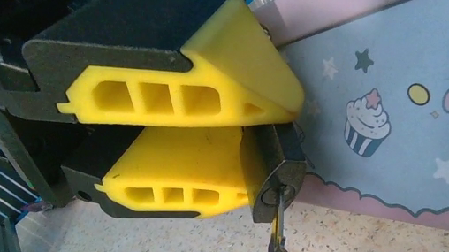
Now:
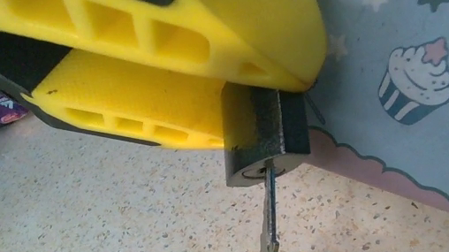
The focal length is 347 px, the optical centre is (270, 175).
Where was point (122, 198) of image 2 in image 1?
out of view
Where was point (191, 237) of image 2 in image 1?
out of view
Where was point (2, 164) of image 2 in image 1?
[71, 237]
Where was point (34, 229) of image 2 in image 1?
out of view
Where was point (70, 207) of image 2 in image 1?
out of view
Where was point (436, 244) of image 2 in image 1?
out of view
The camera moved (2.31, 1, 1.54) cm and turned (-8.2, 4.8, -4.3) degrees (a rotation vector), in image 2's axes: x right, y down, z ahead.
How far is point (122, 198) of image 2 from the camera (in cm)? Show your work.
Same point in image 1: out of view, so can't triangulate
Estimated depth ≈ 25.8 cm
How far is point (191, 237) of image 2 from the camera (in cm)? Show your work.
Same point in image 1: out of view, so can't triangulate
Estimated depth ≈ 20.6 cm
